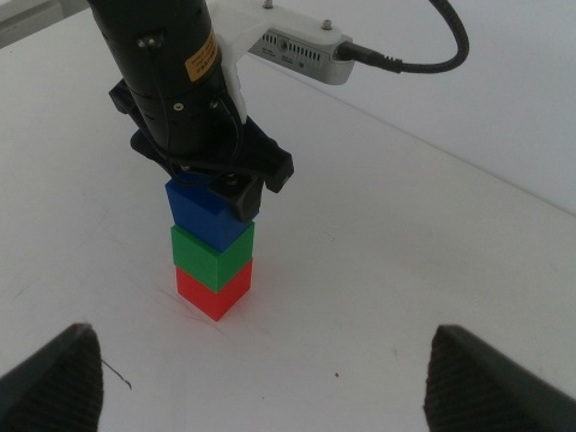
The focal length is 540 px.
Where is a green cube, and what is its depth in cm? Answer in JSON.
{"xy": [213, 265], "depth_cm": 44.0}
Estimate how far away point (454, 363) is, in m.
0.106
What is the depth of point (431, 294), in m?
0.541
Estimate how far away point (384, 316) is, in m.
0.520
